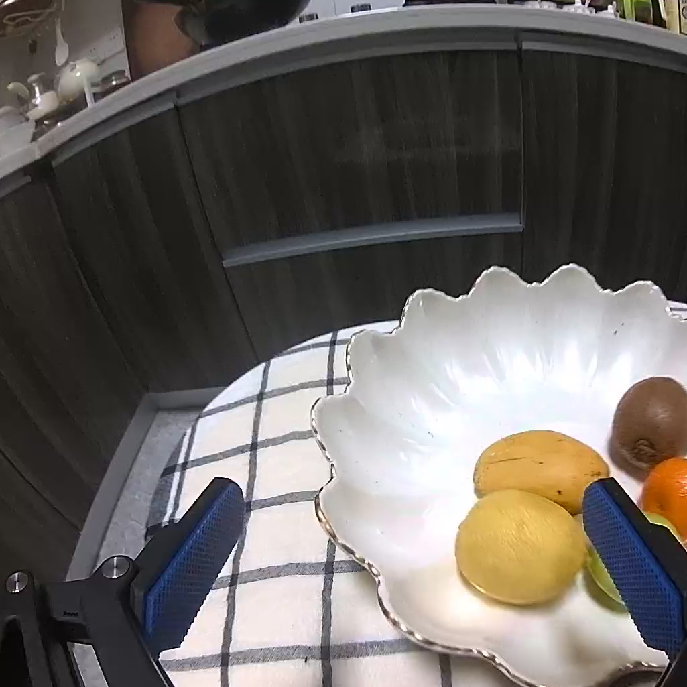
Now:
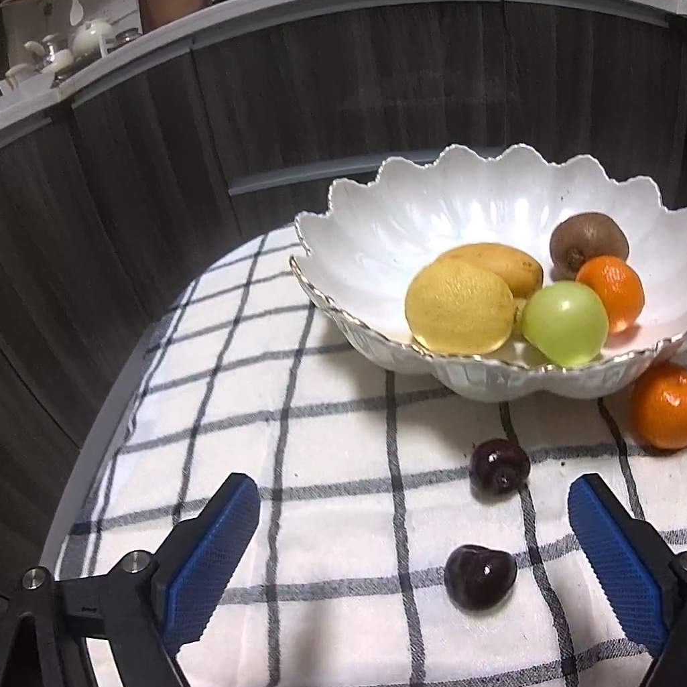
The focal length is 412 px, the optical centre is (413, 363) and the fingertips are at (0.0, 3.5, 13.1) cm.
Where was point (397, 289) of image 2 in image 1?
[434, 480]
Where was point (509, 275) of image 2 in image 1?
[576, 494]
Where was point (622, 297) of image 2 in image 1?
out of view
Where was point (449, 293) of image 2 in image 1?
[511, 558]
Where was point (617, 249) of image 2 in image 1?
out of view
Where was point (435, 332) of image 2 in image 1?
[497, 593]
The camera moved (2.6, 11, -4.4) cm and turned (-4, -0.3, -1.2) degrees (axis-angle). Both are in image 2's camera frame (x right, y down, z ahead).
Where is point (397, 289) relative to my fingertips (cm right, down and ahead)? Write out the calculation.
In image 1: (434, 480)
Lens distortion: small
Without the rotation = (434, 480) rotated by (4, 0.3, 1.2) degrees = (434, 450)
Disparity in y = 450 - 289 = 161 px
Pixels from centre = 450 - 363 = 87 px
Depth = (focal length * move down - pixels from centre * move ahead) / disparity = (412 * 11 - 87 * (-4.4)) / 161 = (4532 - (-382.8)) / 161 = 4914.8 / 161 = 30.5 cm
Right of the camera: about -1.3 cm
Down from the camera: about -5.6 cm
From the fingertips = (right, down, depth) - fingertips = (-1.3, -5.6, 30.5) - (0.0, 3.5, 13.1) = (-1.3, -9.1, 17.4) cm
Between the fingers? no
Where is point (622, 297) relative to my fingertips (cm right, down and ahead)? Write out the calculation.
In image 1: out of view, so can't triangulate
Depth: about 21.6 cm
Right of the camera: about 12.2 cm
Down from the camera: about -3.9 cm
From the fingertips = (right, down, depth) - fingertips = (12.2, -3.9, 21.6) - (0.0, 3.5, 13.1) = (12.2, -7.4, 8.5) cm
Between the fingers? no
